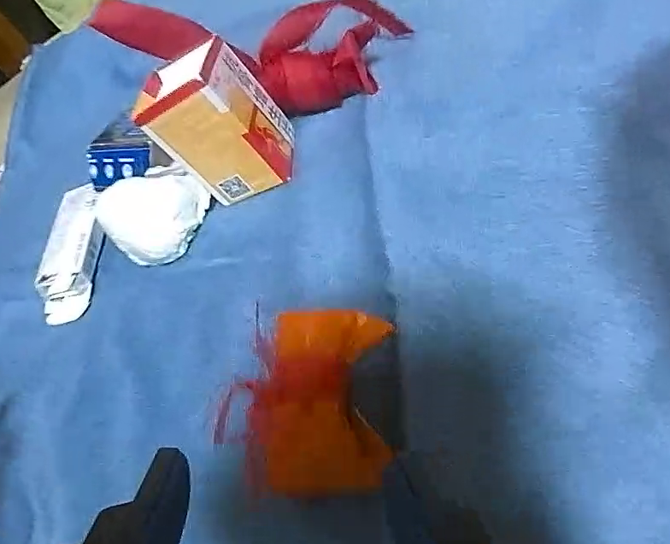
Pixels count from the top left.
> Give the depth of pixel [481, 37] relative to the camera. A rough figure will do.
Looks like 28 centimeters.
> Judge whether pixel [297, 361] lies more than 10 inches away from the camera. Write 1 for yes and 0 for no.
0
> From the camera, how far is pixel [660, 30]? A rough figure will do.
Depth: 23 centimeters.
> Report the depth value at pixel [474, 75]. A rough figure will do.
Depth: 26 centimeters.
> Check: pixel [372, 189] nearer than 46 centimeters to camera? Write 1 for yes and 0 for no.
1
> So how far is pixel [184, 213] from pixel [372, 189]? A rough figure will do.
11 centimeters or so.
